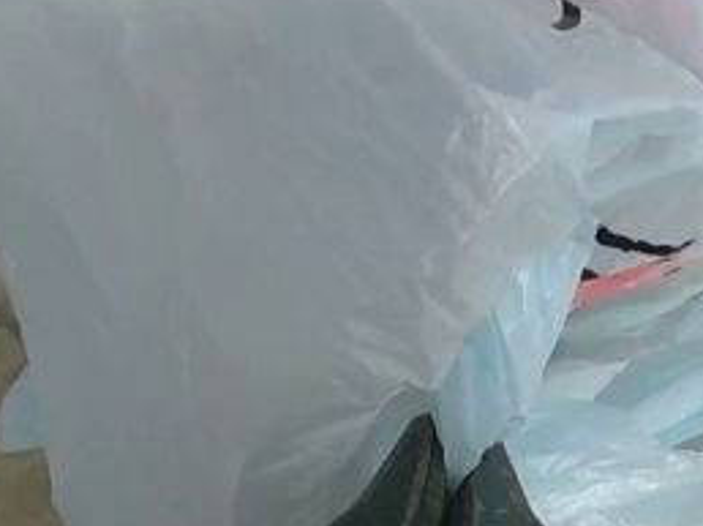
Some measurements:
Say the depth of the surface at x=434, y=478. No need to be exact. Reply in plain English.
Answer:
Depth: 5 inches.
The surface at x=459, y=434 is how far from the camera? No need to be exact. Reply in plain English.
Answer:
5 inches from the camera.
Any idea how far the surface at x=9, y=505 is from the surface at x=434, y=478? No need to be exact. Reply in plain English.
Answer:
Around 6 inches.
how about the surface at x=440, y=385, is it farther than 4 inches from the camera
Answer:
Yes.
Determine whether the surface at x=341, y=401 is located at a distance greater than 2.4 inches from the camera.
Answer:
Yes.
